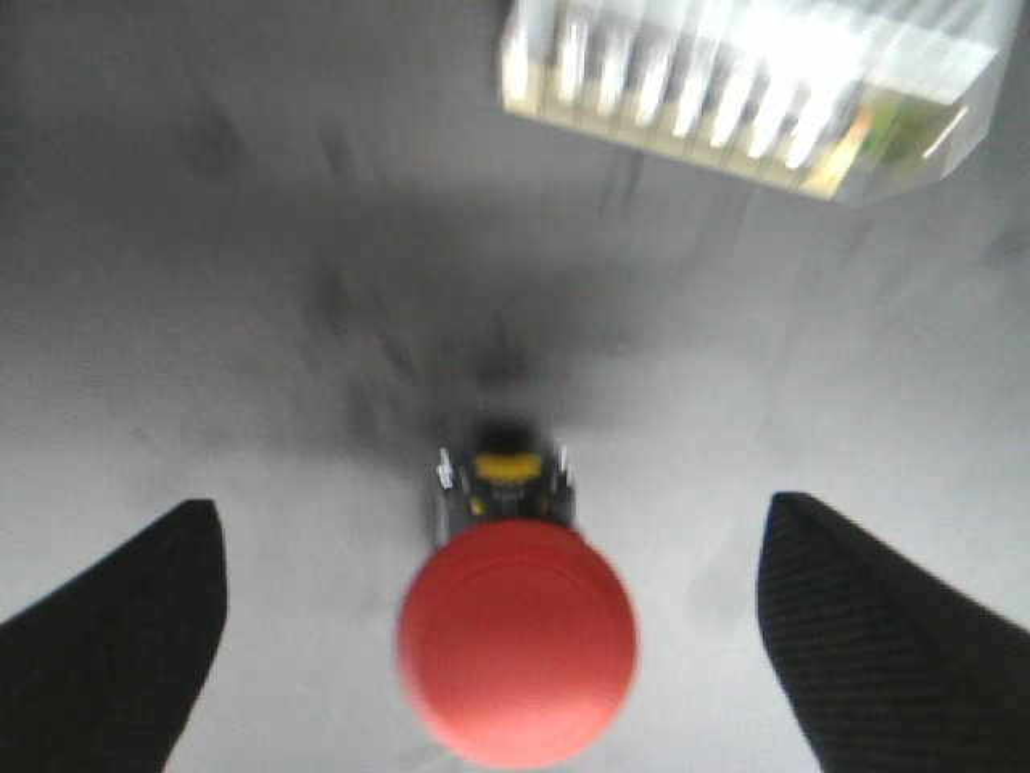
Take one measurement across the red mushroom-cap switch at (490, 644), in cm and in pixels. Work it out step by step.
True size ≈ 3.4 cm
Opposite edges: (398, 644), (634, 644)
Apparent size = 634 - 398 = 236 px
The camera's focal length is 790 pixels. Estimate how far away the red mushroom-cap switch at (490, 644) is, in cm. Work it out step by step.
Depth = focal length × true size / apparent size = 790 × 3.4 / 236 = 11.4 cm
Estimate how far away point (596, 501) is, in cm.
19.1
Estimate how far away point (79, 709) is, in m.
0.079
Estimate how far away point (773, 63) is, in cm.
16.9
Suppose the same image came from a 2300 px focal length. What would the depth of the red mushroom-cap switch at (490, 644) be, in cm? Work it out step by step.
Depth = focal length × true size / apparent size = 2300 × 3.4 / 236 = 33.1 cm
